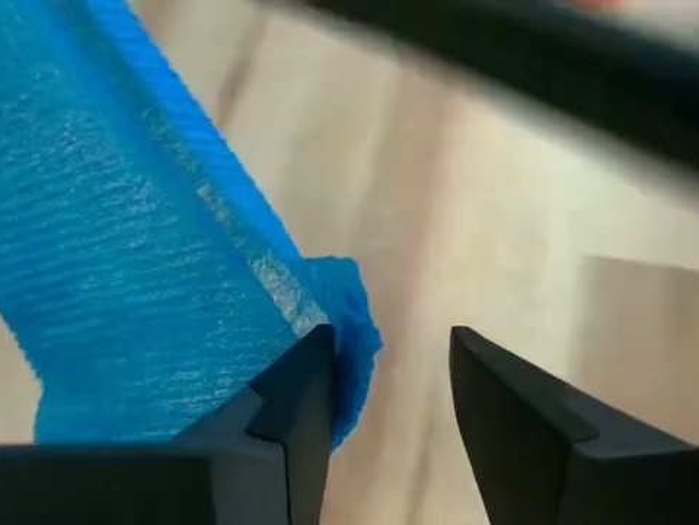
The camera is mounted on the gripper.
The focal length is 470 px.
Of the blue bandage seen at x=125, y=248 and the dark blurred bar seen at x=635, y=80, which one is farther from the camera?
dark blurred bar
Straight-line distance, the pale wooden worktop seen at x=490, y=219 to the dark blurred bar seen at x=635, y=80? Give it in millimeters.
74
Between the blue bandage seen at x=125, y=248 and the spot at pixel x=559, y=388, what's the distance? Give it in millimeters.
112
